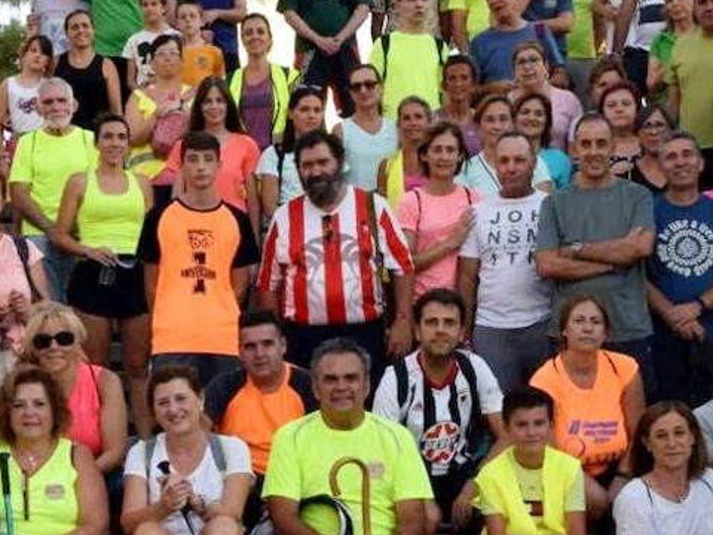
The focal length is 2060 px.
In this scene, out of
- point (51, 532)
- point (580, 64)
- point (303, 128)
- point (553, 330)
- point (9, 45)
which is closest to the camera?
point (51, 532)

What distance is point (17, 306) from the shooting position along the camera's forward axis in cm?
949

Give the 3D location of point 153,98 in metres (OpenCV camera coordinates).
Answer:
(-1.22, -1.01, 12.28)

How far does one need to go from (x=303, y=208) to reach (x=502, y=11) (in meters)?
3.51

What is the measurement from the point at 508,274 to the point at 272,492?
7.13 feet

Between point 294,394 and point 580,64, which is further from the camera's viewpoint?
point 580,64

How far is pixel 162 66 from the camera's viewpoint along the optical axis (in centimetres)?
1219

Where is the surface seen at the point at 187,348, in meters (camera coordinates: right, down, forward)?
(-0.80, 0.38, 9.71)

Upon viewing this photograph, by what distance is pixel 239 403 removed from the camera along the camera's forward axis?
358 inches

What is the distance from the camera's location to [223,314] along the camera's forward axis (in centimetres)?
979

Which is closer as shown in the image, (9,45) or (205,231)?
(205,231)

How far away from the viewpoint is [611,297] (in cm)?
988

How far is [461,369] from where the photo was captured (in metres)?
9.15

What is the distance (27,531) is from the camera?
8.20 meters

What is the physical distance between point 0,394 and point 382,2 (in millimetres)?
7156

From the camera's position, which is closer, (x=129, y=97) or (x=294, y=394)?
(x=294, y=394)

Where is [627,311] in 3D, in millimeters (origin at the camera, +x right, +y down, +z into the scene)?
(1294, 210, 9916)

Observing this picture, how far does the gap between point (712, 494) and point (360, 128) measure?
12.3 ft

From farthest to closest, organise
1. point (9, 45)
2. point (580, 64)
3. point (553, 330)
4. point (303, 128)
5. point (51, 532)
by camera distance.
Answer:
point (9, 45) → point (580, 64) → point (303, 128) → point (553, 330) → point (51, 532)

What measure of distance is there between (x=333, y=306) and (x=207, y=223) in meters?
0.73

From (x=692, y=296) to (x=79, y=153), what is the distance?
3503mm

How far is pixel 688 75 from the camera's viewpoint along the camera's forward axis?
12160 millimetres

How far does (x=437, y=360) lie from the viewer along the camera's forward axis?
359 inches
